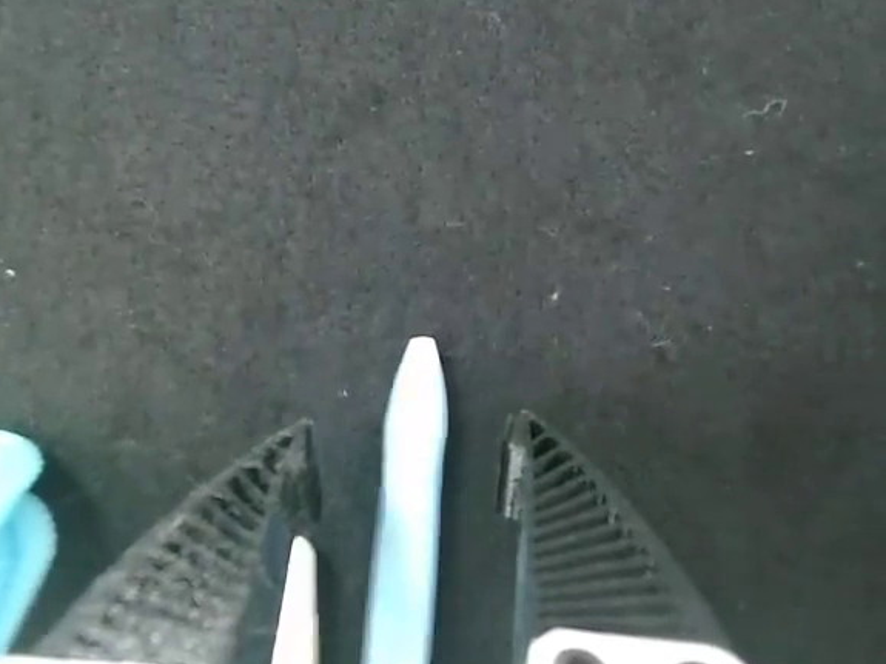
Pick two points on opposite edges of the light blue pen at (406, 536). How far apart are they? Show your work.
True size ≈ 1.3 cm
Opposite edges: (374, 533), (436, 539)
Apparent size = √((436 - 374)² + (539 - 533)²) = 62 px
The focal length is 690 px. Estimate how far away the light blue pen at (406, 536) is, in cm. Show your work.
Depth = focal length · true size / apparent size = 690 · 1.3 / 62 = 14.5 cm
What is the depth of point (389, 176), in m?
0.157
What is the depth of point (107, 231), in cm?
16.6
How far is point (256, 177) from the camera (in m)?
0.162
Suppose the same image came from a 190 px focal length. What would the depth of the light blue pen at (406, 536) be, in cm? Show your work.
Depth = focal length · true size / apparent size = 190 · 1.3 / 62 = 4.0 cm
